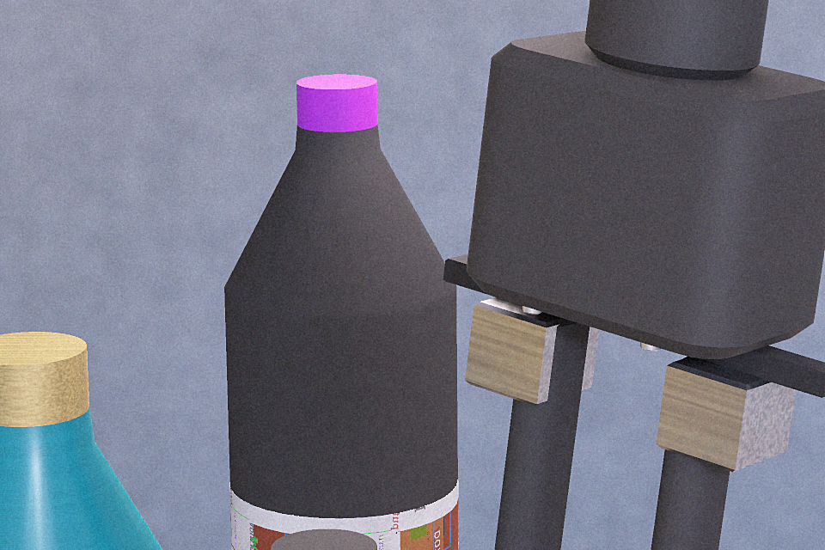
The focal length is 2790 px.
How much distance separates the camera from the spot at pixel (215, 543) in centimeters?
Answer: 378
How much distance separates the camera from the bottle near (341, 346) in centimeters?
Answer: 102
How much distance separates the camera from the spot at pixel (435, 274) in centimeters?
Answer: 104
How much distance separates the camera from the spot at pixel (577, 171) in centimeters?
Answer: 65
How much distance separates the camera from the spot at pixel (657, 460) in centimeters?
Answer: 366
How much distance separates the camera from the spot at pixel (60, 223) in centimeters?
Answer: 370
Between the spot at pixel (385, 534) and the spot at pixel (51, 119), what's closest to the camera?
Answer: spot at pixel (385, 534)
Distance from the spot at pixel (657, 460) to the spot at pixel (60, 223) in centimeters?
Answer: 85
